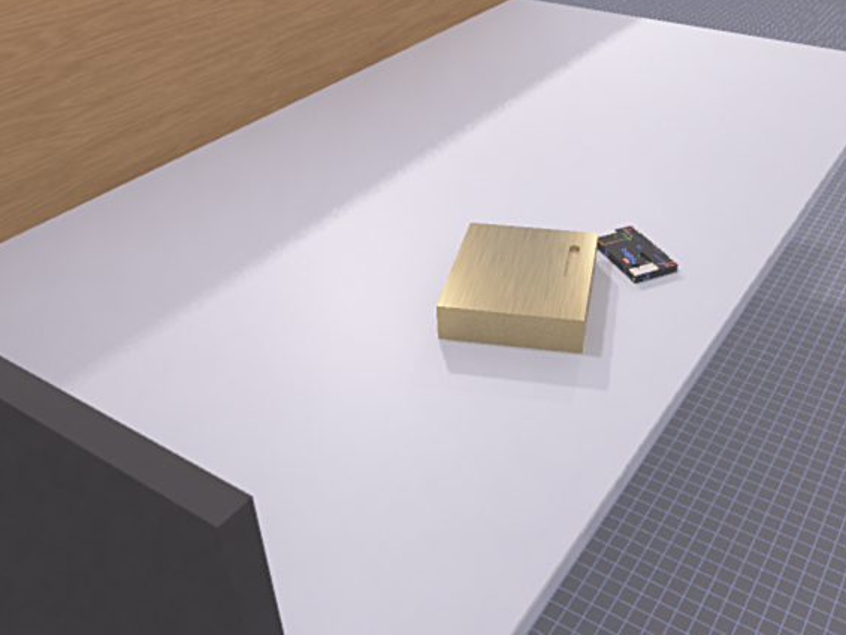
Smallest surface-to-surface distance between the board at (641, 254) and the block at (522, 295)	2 centimetres
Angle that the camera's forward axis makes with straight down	54 degrees
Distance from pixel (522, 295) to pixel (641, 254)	24 centimetres
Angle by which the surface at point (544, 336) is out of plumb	0 degrees
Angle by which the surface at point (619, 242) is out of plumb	90 degrees
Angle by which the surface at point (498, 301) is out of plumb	90 degrees
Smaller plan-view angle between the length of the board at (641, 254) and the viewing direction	19 degrees
